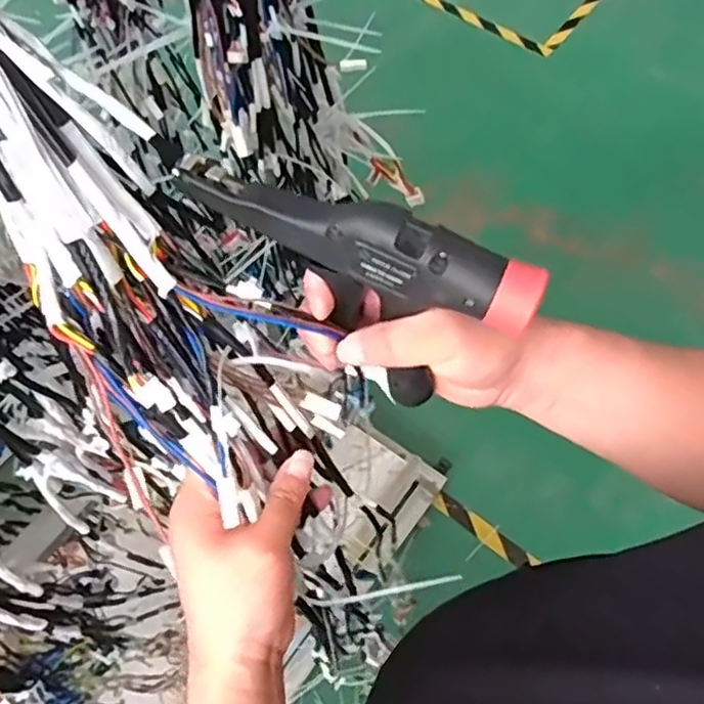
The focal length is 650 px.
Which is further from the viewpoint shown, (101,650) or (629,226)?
(629,226)

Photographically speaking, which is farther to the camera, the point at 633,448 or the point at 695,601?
the point at 633,448

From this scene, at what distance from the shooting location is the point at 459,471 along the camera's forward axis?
146.8 cm

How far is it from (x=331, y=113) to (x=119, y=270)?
50.2cm

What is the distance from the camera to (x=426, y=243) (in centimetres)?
31.4

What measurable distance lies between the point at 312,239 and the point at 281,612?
8.04 inches

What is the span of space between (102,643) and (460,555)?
2.857 feet

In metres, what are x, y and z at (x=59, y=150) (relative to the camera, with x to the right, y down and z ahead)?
(-0.134, -0.092, 0.296)

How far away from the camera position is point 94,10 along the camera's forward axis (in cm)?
63.6

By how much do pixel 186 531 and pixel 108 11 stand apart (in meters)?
0.542

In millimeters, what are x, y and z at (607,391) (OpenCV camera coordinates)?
(152, 23, 384)

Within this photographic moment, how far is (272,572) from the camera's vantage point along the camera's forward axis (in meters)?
0.345

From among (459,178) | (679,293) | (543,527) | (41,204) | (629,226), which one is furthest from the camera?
(459,178)

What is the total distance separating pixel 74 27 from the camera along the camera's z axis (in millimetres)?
645

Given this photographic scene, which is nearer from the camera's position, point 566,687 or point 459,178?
point 566,687

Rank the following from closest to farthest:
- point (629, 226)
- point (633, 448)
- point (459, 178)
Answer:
point (633, 448), point (629, 226), point (459, 178)

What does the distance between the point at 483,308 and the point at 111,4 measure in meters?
0.547

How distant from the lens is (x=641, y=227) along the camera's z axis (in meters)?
1.943

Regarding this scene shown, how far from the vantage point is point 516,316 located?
12.39 inches

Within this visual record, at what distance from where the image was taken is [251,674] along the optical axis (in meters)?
0.342

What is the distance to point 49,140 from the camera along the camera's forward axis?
292 mm

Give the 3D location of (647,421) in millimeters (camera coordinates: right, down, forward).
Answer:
(176, 41, 385)

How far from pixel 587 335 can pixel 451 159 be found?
74.95 inches
